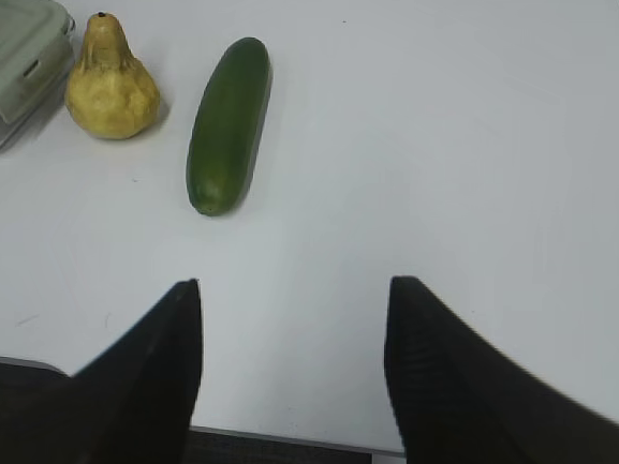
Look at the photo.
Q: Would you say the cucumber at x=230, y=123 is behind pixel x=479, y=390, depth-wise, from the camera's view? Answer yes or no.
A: Yes
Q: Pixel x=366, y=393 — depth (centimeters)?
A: 32.5
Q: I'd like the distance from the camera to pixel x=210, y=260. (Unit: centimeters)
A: 36.8
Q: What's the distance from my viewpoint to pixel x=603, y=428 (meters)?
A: 0.068
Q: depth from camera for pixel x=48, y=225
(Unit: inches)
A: 14.9
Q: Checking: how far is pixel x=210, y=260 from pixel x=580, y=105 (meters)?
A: 0.344
